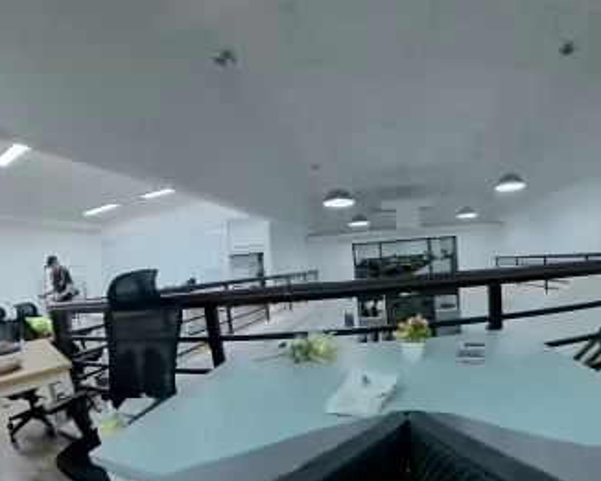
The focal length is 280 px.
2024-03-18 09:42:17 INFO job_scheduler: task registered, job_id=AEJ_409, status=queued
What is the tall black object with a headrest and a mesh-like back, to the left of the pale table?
An office chair
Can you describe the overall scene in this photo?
This is a bright indoor workspace with white walls and a white ceiling fitted with strip lights and dome-shaped lamps. A pale table with a few small items stands in front of dark railings, with a black office chair beside it. A person is visible in the background on the left.
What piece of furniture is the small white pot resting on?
The small white pot is resting on a pale blue-green table.
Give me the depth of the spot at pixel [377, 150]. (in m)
approximately 4.94 m
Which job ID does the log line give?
The job ID in the log line is AEJ_409.
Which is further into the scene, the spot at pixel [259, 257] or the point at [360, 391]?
the spot at pixel [259, 257]
